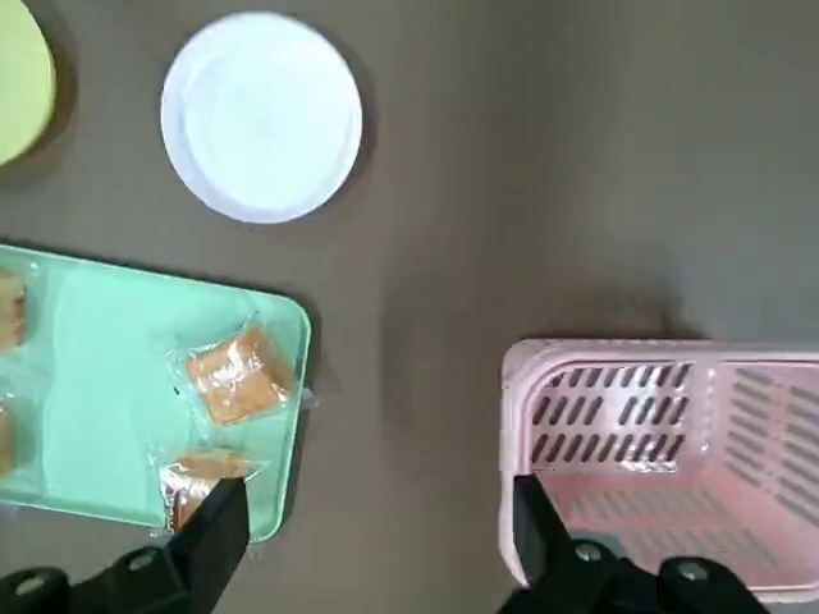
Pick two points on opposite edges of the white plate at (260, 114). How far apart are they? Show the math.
Physical size ~ 18.6 cm
Edge pixels: (161, 117), (361, 117)
Size in the image = 361 - 161 = 200 px
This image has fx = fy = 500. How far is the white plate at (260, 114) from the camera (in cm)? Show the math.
Distance = focal length * physical size / size in the image = 500 * 18.6 / 200 = 46.5 cm
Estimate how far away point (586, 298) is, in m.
0.497
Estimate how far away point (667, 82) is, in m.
0.468
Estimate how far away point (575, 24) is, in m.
0.459
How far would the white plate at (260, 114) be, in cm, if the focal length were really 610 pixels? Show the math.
Distance = focal length * physical size / size in the image = 610 * 18.6 / 200 = 56.7 cm
